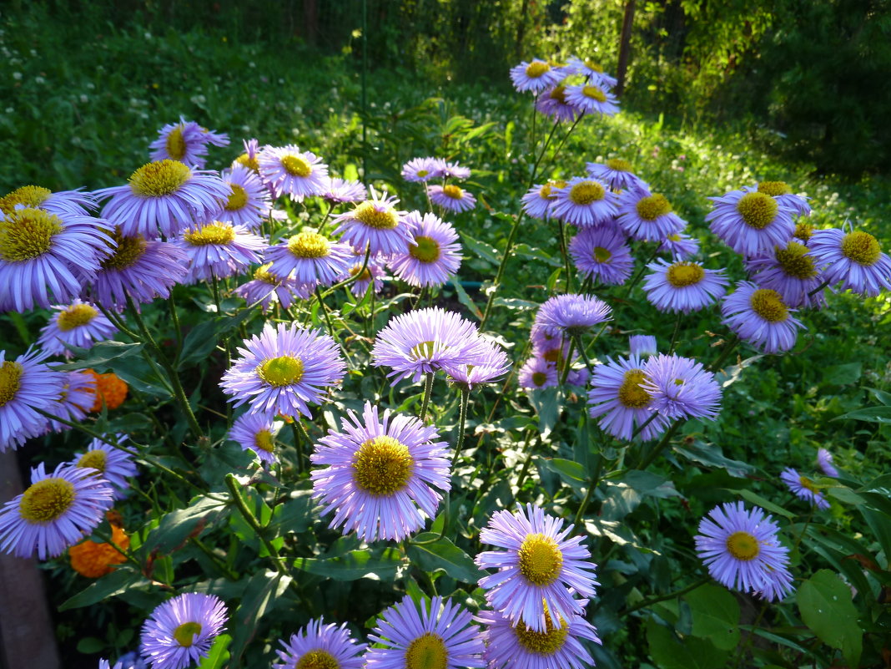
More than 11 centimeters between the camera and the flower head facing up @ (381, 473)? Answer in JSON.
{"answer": true}
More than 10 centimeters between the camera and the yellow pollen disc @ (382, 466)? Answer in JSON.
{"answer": true}
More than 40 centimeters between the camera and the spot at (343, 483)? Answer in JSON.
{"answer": false}
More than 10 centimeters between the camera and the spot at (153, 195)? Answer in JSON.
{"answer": true}
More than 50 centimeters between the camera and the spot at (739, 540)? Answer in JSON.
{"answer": false}
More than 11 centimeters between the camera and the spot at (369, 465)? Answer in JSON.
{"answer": true}
